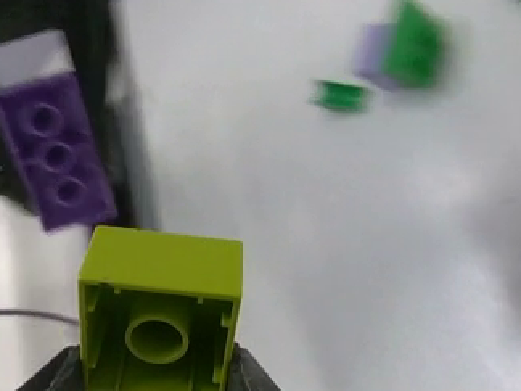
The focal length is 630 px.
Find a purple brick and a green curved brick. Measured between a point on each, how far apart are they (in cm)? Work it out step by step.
Purple brick: pixel (42, 113), depth ≈ 24.1 cm
Green curved brick: pixel (159, 293), depth ≈ 13.1 cm
Offset in the image plane ≈ 8.2 cm
Depth offset = 24.1 - 13.1 = 11.0 cm
Distance = sqrt(offset in the image plane^2 + depth offset^2) = sqrt(8.2^2 + 11.0^2) = 13.7 cm
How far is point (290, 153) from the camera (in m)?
0.478
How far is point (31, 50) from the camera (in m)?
0.859
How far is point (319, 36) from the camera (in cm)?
47.6
